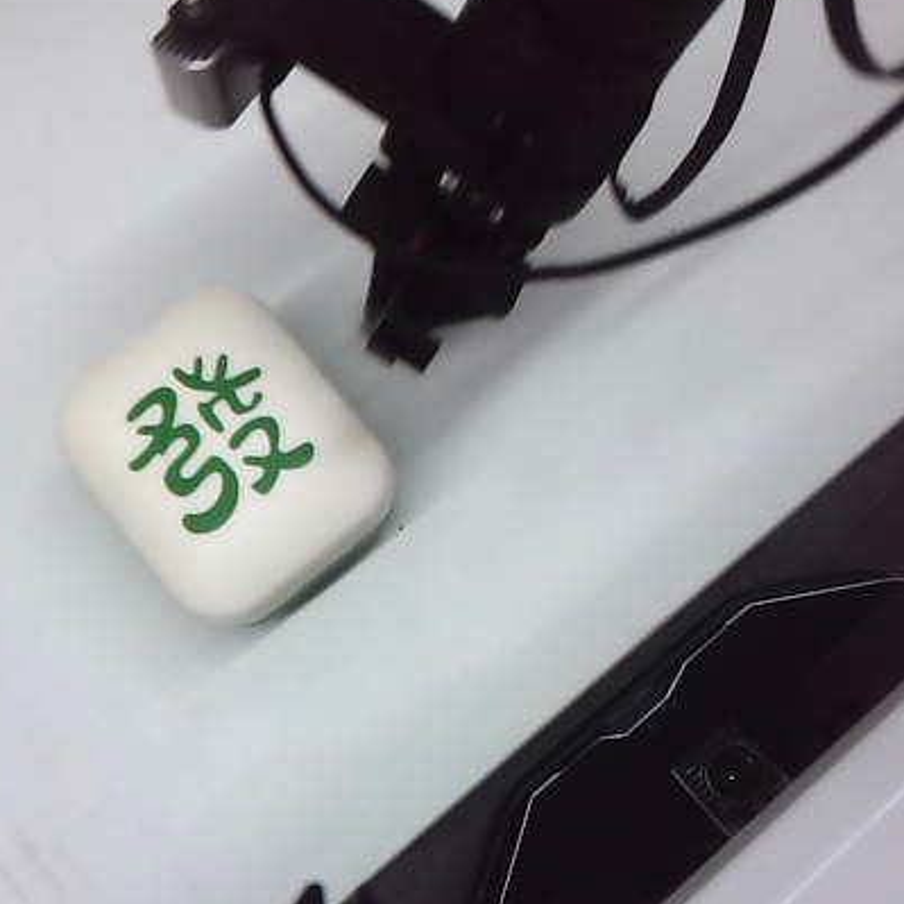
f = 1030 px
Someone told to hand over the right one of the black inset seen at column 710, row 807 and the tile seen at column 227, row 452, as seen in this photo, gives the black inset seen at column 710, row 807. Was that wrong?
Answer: No.
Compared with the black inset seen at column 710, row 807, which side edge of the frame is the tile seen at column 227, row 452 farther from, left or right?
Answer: Right.
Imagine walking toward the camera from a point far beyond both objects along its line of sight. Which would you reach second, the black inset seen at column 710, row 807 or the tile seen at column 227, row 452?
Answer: The tile.
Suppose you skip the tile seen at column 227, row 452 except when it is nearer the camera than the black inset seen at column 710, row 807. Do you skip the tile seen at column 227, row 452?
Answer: No.
